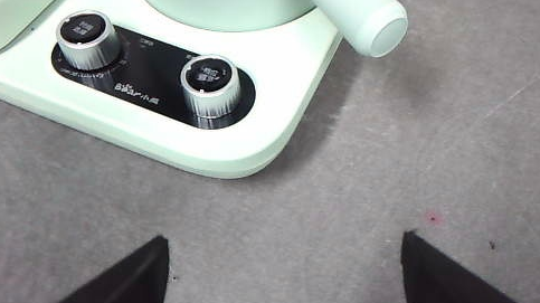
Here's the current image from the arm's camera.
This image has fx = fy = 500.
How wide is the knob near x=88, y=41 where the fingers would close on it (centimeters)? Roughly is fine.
3 centimeters.
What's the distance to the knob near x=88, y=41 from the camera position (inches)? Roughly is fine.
12 inches.
